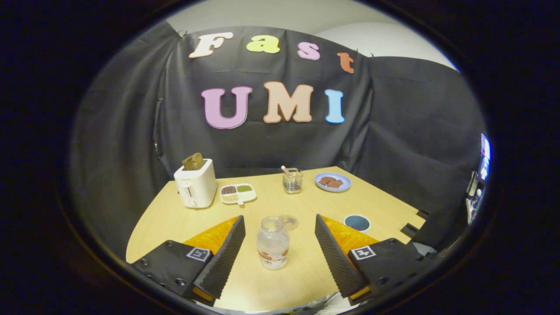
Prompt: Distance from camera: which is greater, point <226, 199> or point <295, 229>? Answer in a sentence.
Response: Point <226, 199> is farther.

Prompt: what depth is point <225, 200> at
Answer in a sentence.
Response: I'd say 53.8cm.

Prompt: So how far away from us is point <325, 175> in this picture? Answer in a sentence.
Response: It's 78.3cm away.

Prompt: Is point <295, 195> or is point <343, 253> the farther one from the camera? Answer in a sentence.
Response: Point <295, 195> is deeper.

